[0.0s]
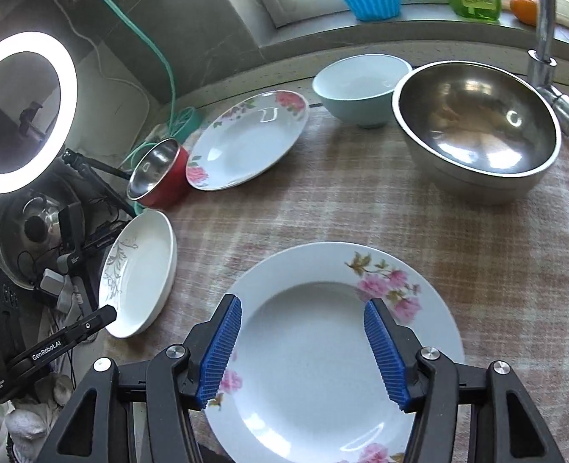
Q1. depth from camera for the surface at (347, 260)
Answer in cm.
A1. 18.7 centimetres

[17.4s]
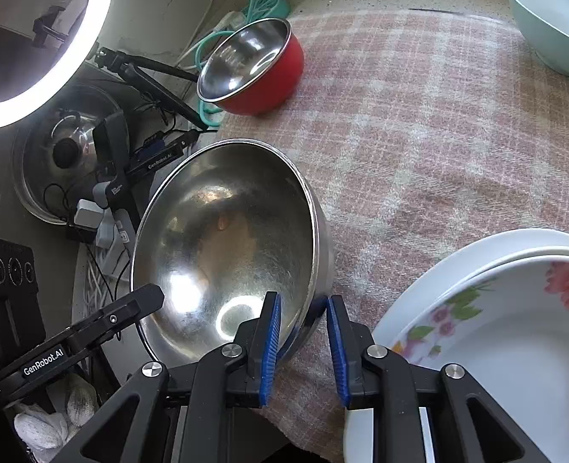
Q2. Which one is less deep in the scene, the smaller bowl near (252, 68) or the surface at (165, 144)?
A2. the smaller bowl near (252, 68)

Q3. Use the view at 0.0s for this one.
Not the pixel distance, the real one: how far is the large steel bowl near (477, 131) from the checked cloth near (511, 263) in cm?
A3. 11.5 centimetres

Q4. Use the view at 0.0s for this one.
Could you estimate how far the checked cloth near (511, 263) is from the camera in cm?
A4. 14.6 centimetres

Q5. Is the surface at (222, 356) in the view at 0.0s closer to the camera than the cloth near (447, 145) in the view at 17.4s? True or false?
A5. true

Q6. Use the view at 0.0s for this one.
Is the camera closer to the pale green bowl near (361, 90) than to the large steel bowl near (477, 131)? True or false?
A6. false

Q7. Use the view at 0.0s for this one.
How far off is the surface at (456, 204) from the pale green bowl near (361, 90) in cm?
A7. 17.4 centimetres

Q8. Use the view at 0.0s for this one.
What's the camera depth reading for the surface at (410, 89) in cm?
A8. 18.2 centimetres

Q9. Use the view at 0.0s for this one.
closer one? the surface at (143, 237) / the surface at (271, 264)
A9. the surface at (271, 264)

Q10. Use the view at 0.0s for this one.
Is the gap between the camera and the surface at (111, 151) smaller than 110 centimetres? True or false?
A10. true

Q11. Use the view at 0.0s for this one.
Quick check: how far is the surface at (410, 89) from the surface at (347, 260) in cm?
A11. 15.8 centimetres

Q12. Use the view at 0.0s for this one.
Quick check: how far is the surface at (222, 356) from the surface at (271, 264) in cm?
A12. 12.8 centimetres

